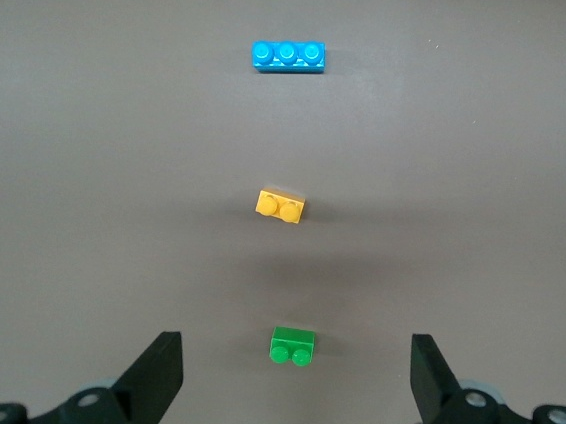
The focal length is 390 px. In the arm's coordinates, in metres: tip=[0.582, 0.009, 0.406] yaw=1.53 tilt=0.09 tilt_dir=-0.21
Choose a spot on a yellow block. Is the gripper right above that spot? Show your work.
Yellow block: pixel (281, 205)
Going straight down, the gripper lands at: (320, 187)
Error right in the image ~ -0.053 m
Error up in the image ~ -0.017 m
Image right, in the arm's axes = (cos(yaw), sin(yaw)) = (cos(1.53), sin(1.53)) = (0.041, 0.999)
Image up, in the arm's axes = (-sin(yaw), cos(yaw)) = (-0.999, 0.041)
Move = error right * image right + error up * image up = -0.053 * (0.041, 0.999) + (-0.017) * (-0.999, 0.041) = (0.015, -0.054) m
Goal = tip + move = (0.582, 0.009) + (0.015, -0.054) = (0.597, -0.045) m
Length of the move = sqrt(0.015**2 + (-0.054)**2) = 0.056 m
Lined up (within 0.02 m)? 0.056 >= 0.02, so no
